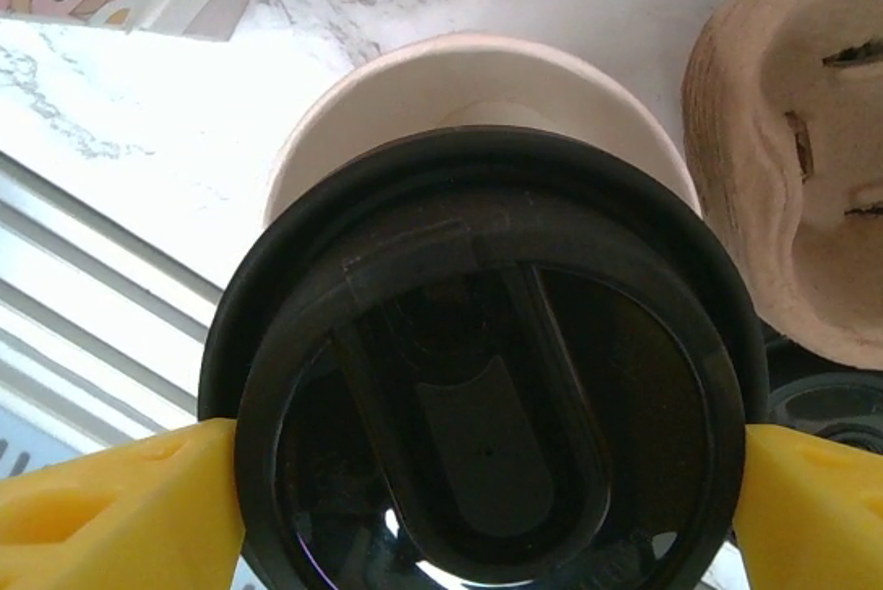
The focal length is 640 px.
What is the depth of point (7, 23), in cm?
23.3
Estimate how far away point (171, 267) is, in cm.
24.7
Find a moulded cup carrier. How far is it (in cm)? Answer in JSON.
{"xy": [877, 173], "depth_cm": 18.7}
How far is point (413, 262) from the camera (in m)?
0.079
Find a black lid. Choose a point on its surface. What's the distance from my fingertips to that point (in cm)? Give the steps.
Where the fingertips would meet: pixel (489, 451), depth ≈ 9.3 cm
Black lid: pixel (487, 382), depth ≈ 8.5 cm
Forward = object depth - fingertip depth = 8.5 - 9.3 = -0.8 cm
Right of the fingertips ≈ 0.0 cm
Down from the fingertips ≈ -1.2 cm
Straight-line distance = √(forward² + right² + down²) = √((-0.8)² + 0.0² + (-1.2)²) = 1.4 cm
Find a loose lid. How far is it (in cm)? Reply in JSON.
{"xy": [877, 407], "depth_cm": 19.1}
